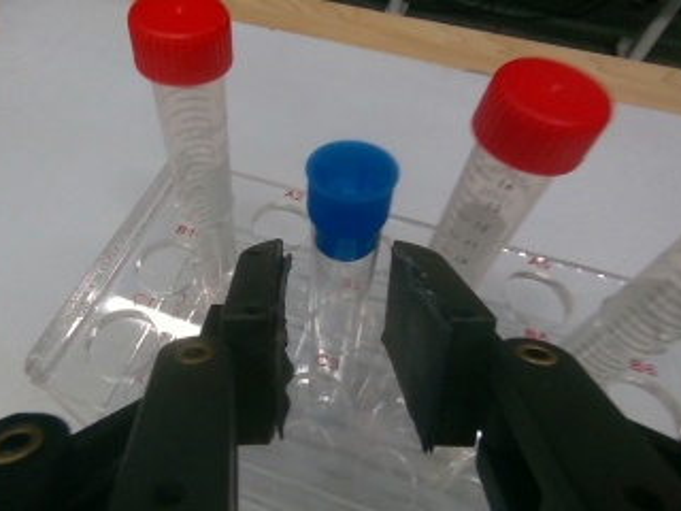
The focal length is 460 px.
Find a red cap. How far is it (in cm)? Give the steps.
Position in the image: (543, 111)
Opposite edges: (488, 90), (593, 142)
Apparent size = sqrt((593 - 488)**2 + (142 - 90)**2) = 117 px
Real size ~ 1.9 cm
Distance from the camera = focal length * real size / apparent size = 460 * 1.9 / 117 = 7.5 cm
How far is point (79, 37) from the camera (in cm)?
31.6
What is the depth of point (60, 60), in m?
0.299
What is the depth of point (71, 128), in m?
0.260
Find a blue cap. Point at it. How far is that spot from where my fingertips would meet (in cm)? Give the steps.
Where the fingertips would meet: at (327, 282), depth ~ 11.2 cm
Blue cap: at (352, 169), depth ~ 6.7 cm
Ahead = object depth - fingertip depth = 6.7 - 11.2 = -4.5 cm
Right of the fingertips ~ 0.0 cm
Down from the fingertips ~ -1.9 cm
Straight-line distance = sqrt(ahead**2 + right**2 + down**2) = sqrt((-4.5)**2 + 0.0**2 + (-1.9)**2) = 4.9 cm
